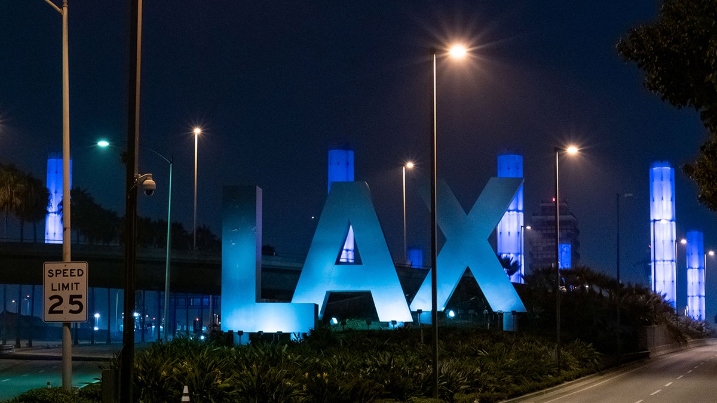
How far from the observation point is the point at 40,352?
198 feet

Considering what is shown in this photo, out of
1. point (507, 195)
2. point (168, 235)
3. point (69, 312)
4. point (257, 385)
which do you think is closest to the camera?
point (69, 312)

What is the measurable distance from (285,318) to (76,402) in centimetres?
2321

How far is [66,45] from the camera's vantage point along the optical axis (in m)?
18.8

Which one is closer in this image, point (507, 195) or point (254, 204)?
point (254, 204)

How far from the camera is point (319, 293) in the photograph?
143ft

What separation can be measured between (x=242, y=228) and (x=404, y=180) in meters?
28.5

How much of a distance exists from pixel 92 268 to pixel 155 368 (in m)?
55.5

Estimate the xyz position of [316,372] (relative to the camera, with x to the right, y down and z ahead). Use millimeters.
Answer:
(-983, 4000, 21234)

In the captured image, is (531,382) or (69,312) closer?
(69,312)

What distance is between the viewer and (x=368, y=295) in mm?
75750

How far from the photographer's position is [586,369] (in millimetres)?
39938

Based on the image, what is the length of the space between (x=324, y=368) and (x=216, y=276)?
5356cm

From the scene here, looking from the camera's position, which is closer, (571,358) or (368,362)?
(368,362)

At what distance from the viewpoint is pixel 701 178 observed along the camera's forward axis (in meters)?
19.2

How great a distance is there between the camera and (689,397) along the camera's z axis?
2817 cm

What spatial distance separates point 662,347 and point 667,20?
177 ft

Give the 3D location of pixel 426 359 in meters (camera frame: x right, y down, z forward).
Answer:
(2.15, 4.96, 28.59)

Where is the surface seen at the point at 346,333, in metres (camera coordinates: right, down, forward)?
(-0.55, 5.93, 40.88)

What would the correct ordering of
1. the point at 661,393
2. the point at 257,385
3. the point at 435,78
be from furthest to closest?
the point at 661,393 → the point at 435,78 → the point at 257,385

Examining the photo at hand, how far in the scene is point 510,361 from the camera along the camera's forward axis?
31.6 m

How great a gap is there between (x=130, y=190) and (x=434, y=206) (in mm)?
10660

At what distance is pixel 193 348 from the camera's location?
21.9m
